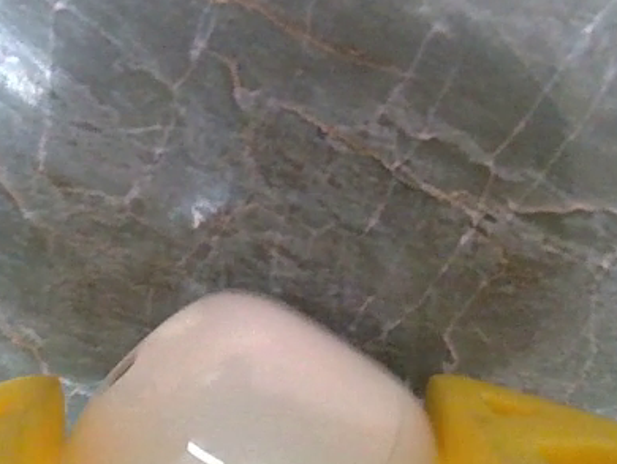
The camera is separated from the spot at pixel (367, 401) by 0.08 meters.
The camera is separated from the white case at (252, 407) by 0.08 meters.
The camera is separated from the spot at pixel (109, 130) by 0.08 meters.
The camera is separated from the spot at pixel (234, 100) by 0.07 meters.
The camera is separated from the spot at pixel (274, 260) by 0.09 meters.
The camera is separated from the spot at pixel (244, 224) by 0.08 meters.
